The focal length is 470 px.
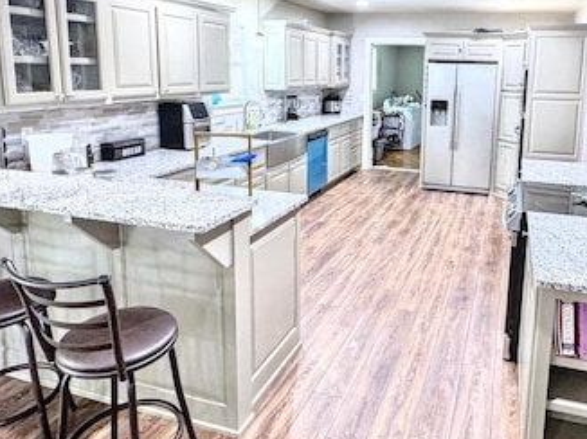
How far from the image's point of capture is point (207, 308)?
222cm

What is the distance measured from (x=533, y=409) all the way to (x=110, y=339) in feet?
4.91

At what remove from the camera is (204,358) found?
2311mm

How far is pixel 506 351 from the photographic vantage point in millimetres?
2615

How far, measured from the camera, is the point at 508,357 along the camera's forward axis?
103 inches

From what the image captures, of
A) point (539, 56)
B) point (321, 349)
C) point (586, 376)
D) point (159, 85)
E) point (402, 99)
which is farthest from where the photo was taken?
point (402, 99)

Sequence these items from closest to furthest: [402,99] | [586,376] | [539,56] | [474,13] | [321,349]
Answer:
[586,376] < [321,349] < [539,56] < [474,13] < [402,99]

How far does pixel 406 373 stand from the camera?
2.60 meters

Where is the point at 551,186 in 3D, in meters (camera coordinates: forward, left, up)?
(2.66, -1.59, 0.20)

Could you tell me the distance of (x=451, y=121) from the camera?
565 cm

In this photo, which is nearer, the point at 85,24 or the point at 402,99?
the point at 85,24

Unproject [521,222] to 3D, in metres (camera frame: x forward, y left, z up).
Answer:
(2.28, -1.17, -0.02)

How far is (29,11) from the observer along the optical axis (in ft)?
9.05

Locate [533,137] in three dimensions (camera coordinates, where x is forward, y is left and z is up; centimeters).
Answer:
(486, -272, 91)

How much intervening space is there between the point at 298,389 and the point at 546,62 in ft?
13.7

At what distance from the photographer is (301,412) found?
7.89 ft

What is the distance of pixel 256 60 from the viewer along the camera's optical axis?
5334mm

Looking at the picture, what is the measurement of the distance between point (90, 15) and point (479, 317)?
10.2ft

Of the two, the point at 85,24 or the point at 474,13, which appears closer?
the point at 85,24

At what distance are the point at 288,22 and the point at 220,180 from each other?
237 centimetres

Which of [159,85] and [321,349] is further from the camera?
[159,85]

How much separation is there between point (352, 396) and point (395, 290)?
1139 millimetres

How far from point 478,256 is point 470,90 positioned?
2.47 metres
